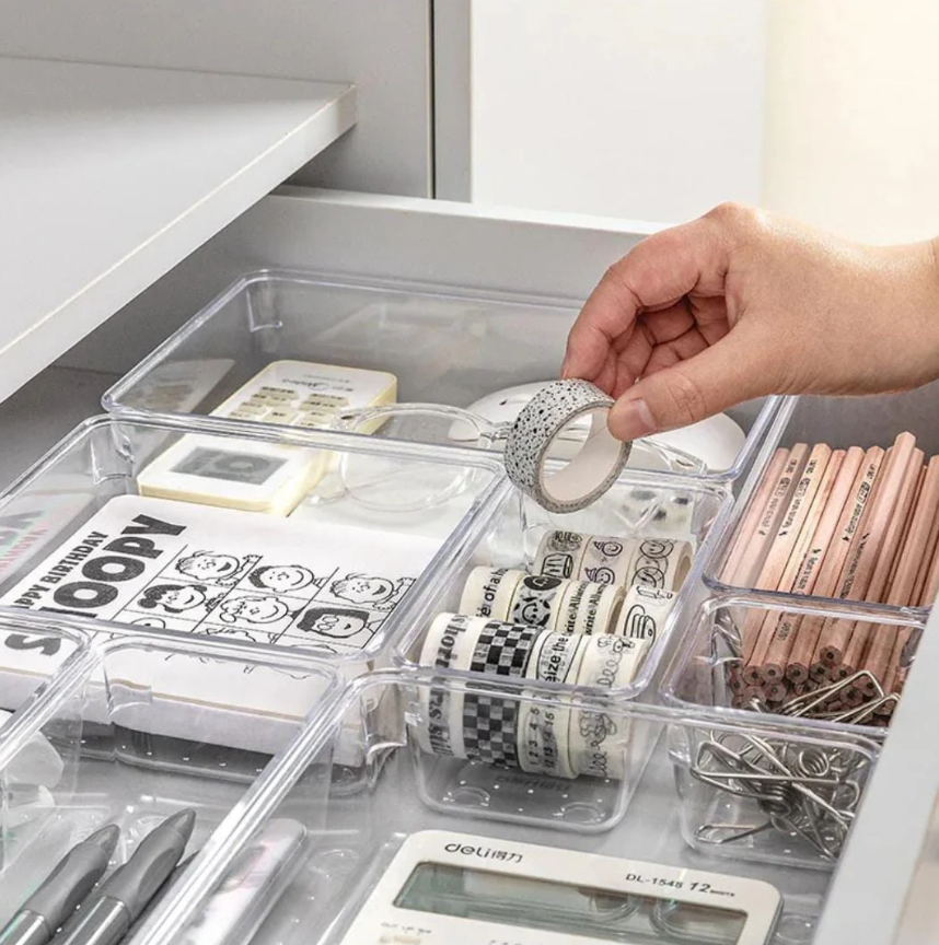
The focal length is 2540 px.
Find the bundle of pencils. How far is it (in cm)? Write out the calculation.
Position in the image: (834, 558)
Opposite edges: (784, 709), (873, 446)
Span in pixels = sqrt((873 - 784)^2 + (709 - 446)^2) = 278 px
Real span ≈ 9.8 cm
Depth = focal length * real span / span in pixels = 2540 * 9.8 / 278 = 89.5 cm
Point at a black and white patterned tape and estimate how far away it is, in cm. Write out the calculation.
Position in the image: (491, 709)
Opposite edges: (487, 762), (507, 623)
Span in pixels = sqrt((507 - 487)^2 + (762 - 623)^2) = 140 px
Real span ≈ 4.5 cm
Depth = focal length * real span / span in pixels = 2540 * 4.5 / 140 = 81.6 cm
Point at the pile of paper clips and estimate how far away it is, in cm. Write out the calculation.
Position in the image: (783, 788)
Opposite edges: (691, 768), (857, 803)
Span in pixels = sqrt((857 - 691)^2 + (803 - 768)^2) = 170 px
Real span ≈ 5.2 cm
Depth = focal length * real span / span in pixels = 2540 * 5.2 / 170 = 77.7 cm
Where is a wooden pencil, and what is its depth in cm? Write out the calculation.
Position in the image: (816, 560)
Opposite edges: (790, 680), (851, 446)
Span in pixels = sqrt((851 - 790)^2 + (680 - 446)^2) = 242 px
Real span ≈ 8.6 cm
Depth = focal length * real span / span in pixels = 2540 * 8.6 / 242 = 90.3 cm
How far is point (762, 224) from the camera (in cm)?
93.1
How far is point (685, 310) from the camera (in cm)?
97.4
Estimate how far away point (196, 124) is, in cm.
104.4
